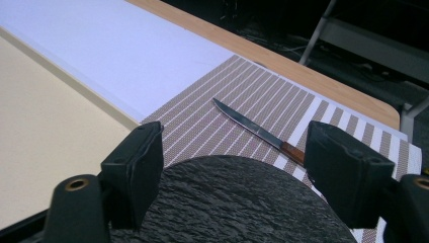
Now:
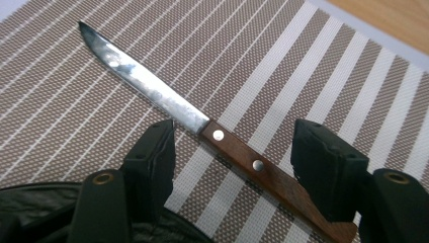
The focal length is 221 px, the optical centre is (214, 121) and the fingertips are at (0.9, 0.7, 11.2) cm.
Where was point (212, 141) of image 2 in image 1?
[288, 150]
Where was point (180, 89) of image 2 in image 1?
[266, 128]
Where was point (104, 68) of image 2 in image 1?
[227, 117]
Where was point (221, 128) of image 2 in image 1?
[290, 145]
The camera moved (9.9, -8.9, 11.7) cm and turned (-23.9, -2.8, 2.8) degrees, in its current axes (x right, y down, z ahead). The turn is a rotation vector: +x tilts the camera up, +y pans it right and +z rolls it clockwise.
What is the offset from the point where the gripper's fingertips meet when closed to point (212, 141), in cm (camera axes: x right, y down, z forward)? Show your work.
Same point in image 1: (288, 150)
Lens distortion: small
Corrected for the turn = (288, 150) rotated by (23.9, 2.8, -2.8) degrees = (302, 51)
Disparity in x = 302 - 212 = 90 px
Pixels from centre = 302 - 214 = 88 px
Depth = (focal length × move right - pixels from centre × move ahead) / disparity = (221 × 9.9 - 88 × 11.7) / 90 = (2187.9 - 1029.6) / 90 = 1158.3 / 90 = 12.9 cm
Right of the camera = (x - centre x) × depth / focal length = (212 - 214) × 12.9 / 221 = -0.1 cm
Down from the camera = (y - centre y) × depth / focal length = (141 - 121) × 12.9 / 221 = 1.2 cm
Offset = (right, down, depth) - fingertips = (-0.1, 1.2, 12.9) - (0.9, 0.7, 11.2) = (-1.0, 0.5, 1.7) cm
Between the fingers? maybe
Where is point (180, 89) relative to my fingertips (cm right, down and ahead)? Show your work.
Same point in image 1: (266, 128)
Lens distortion: small
Corrected for the turn = (266, 128) rotated by (23.9, 2.8, -2.8) degrees = (280, 28)
Disparity in x = 280 - 180 = 100 px
Pixels from centre = 280 - 214 = 66 px
Depth = (focal length × move right - pixels from centre × move ahead) / disparity = (221 × 9.9 - 66 × 11.7) / 100 = (2187.9 - 772.2) / 100 = 1415.7 / 100 = 14.2 cm
Right of the camera = (x - centre x) × depth / focal length = (180 - 214) × 14.2 / 221 = -2.2 cm
Down from the camera = (y - centre y) × depth / focal length = (89 - 121) × 14.2 / 221 = -2.1 cm
Offset = (right, down, depth) - fingertips = (-2.2, -2.1, 14.2) - (0.9, 0.7, 11.2) = (-3.1, -2.8, 3.0) cm
Between the fingers? no
